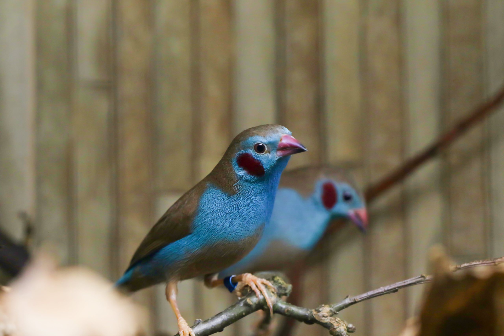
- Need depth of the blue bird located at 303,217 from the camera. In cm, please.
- That's 31.6 cm.
